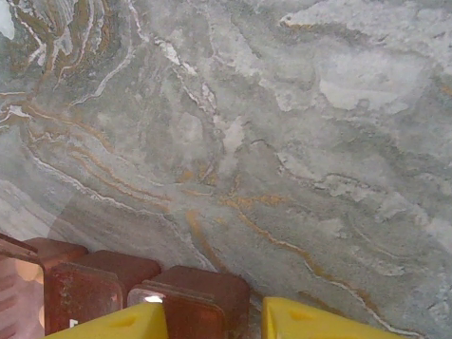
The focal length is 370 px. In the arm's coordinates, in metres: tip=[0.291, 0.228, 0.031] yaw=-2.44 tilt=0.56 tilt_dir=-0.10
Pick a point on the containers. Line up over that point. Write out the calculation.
Containers: at (99, 291)
Going straight down, the gripper lands at: (213, 317)
Gap right in the image ~ -0.033 m
Gap up in the image ~ 0.003 m
Image right, in the arm's axes = (cos(yaw), sin(yaw)) = (cos(-2.44), sin(-2.44)) = (-0.764, -0.645)
Image up, in the arm's axes = (-sin(yaw), cos(yaw)) = (0.645, -0.764)
Move = gap right * image right + gap up * image up = -0.033 * (-0.764, -0.645) + 0.003 * (0.645, -0.764) = (0.027, 0.019) m
Target = tip + move = (0.291, 0.228) + (0.027, 0.019) = (0.318, 0.247) m
Length of the move = sqrt(0.027**2 + 0.019**2) = 0.033 m
Lined up already (within 0.02 m)? 0.033 >= 0.02, so no
